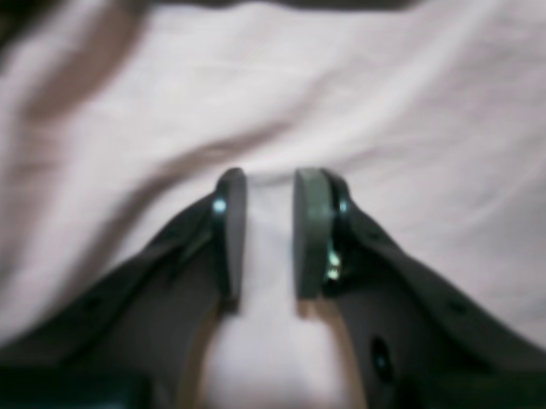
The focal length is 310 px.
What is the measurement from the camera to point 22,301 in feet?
0.37

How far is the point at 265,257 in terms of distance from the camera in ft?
0.40

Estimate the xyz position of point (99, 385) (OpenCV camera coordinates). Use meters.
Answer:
(-0.023, 0.024, 0.040)

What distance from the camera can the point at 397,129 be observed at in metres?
0.13

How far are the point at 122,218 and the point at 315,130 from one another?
85 millimetres

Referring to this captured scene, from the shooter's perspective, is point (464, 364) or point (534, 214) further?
point (534, 214)

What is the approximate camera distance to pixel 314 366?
0.391 feet

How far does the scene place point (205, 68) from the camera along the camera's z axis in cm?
13.0

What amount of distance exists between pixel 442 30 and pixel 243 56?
0.289 ft

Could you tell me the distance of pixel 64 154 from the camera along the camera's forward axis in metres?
0.12

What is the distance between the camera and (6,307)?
113 mm

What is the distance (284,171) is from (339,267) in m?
0.05

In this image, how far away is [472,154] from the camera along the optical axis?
13.2cm

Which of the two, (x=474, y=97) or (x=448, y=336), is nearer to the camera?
(x=448, y=336)

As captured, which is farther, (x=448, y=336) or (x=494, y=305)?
(x=494, y=305)

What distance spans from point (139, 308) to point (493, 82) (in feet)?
0.54

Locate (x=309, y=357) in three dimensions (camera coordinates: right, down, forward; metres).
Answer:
(0.014, 0.059, 0.119)

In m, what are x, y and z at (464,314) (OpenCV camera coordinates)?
(0.038, 0.022, 0.060)

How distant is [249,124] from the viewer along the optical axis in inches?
4.99

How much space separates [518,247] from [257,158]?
11.5 centimetres

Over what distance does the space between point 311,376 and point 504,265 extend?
91 millimetres
